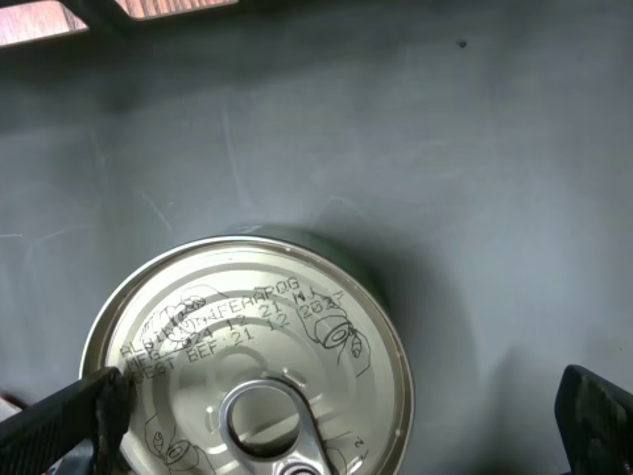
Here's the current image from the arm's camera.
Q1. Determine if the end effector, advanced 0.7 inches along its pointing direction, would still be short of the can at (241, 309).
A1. No.

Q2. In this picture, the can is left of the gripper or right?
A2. Left.

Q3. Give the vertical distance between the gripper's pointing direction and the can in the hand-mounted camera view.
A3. 0.6 inches up.

